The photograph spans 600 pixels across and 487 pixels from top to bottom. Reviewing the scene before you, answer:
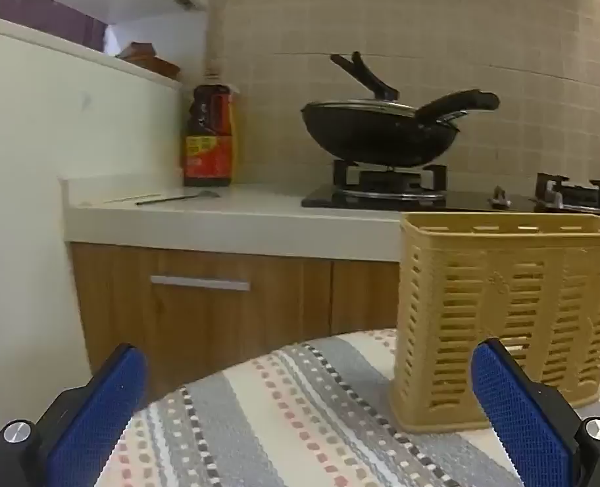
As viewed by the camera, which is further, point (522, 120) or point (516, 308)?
point (522, 120)

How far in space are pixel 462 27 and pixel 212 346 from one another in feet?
3.26

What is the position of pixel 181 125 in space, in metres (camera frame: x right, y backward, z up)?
(-0.290, -0.927, 0.286)

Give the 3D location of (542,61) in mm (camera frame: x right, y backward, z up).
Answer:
(677, -901, 508)

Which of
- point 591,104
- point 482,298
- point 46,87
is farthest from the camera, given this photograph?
point 591,104

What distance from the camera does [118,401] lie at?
8.9 cm

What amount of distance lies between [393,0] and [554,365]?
1.02 meters

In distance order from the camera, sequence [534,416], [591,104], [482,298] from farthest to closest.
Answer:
[591,104], [482,298], [534,416]

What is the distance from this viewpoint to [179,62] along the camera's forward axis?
1.01 meters

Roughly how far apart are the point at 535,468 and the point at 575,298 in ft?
0.69

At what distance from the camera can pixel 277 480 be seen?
21.5 centimetres

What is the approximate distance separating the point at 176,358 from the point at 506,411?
1.802 ft

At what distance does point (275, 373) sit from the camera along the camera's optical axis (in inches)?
13.03

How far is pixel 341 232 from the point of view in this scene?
1.568 ft

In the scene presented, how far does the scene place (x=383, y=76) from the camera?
3.222ft

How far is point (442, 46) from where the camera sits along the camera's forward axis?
94.1 centimetres

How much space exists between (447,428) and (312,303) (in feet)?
0.94

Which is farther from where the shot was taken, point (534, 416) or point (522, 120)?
point (522, 120)

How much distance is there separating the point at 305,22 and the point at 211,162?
1.550ft

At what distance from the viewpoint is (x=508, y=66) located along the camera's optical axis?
3.026ft

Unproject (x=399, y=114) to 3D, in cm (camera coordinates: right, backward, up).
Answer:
(15.8, -60.9, 20.5)

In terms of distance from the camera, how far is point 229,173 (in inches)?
37.17

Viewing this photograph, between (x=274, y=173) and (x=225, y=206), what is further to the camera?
(x=274, y=173)
